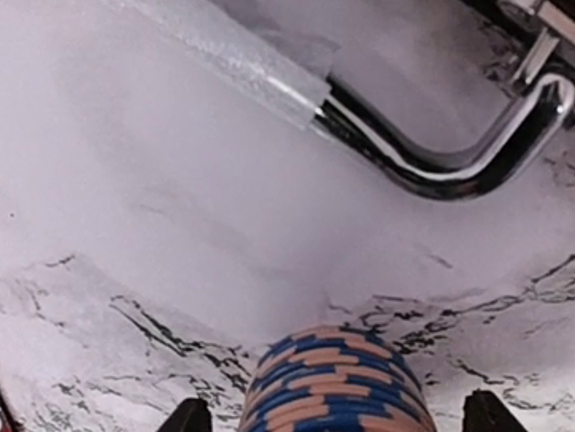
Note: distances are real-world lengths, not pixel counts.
Now find how far the point at 485,269 is from the point at 124,226.
=> around 8.0 cm
Now find how far the point at 243,121 is from the point at 207,165.
=> around 1.2 cm
Now find how far the point at 32,250 is from the point at 447,362.
=> around 10.0 cm
How far into the scene is the point at 447,362, counting from the camera?
=> around 11.9 cm
